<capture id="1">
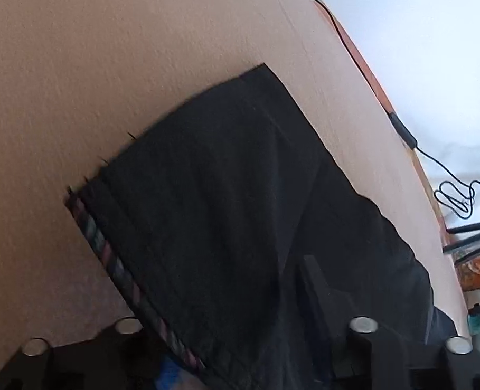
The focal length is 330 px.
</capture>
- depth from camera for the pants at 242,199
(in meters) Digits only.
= 0.151
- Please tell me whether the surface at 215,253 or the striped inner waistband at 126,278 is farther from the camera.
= surface at 215,253
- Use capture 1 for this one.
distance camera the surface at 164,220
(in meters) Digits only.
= 0.121
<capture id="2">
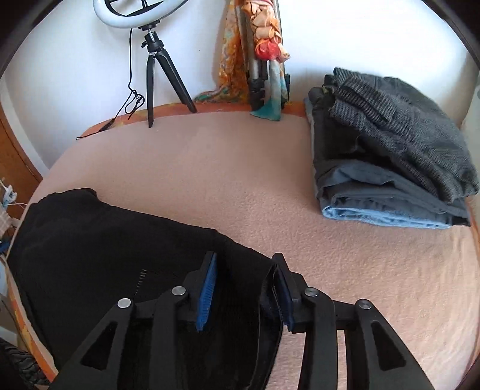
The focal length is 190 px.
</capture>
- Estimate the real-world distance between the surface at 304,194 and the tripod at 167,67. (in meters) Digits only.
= 0.334
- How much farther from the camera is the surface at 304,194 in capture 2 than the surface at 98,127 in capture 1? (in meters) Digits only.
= 0.057
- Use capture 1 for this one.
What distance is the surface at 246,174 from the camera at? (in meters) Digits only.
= 0.160
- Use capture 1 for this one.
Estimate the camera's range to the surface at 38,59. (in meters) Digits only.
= 0.107
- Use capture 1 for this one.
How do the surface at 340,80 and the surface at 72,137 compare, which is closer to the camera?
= surface at 72,137
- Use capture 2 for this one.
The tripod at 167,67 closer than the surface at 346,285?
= nope
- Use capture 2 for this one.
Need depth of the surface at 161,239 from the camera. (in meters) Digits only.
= 0.154
